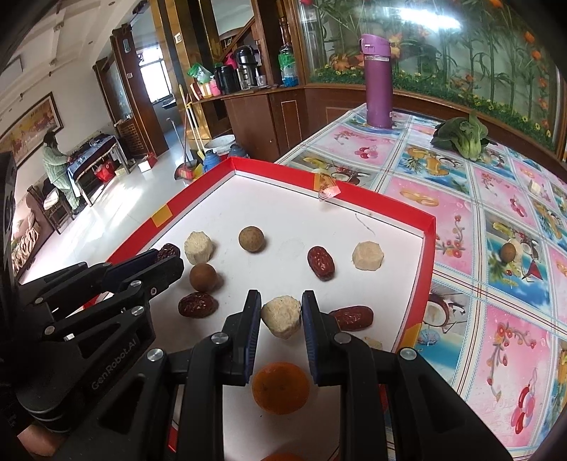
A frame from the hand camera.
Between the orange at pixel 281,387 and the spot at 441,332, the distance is 12.7cm.
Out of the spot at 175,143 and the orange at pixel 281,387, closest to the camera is the orange at pixel 281,387.
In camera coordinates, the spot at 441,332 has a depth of 12.4cm.
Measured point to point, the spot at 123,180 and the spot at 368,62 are 351.9cm apart.
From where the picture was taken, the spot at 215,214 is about 24.1cm away.
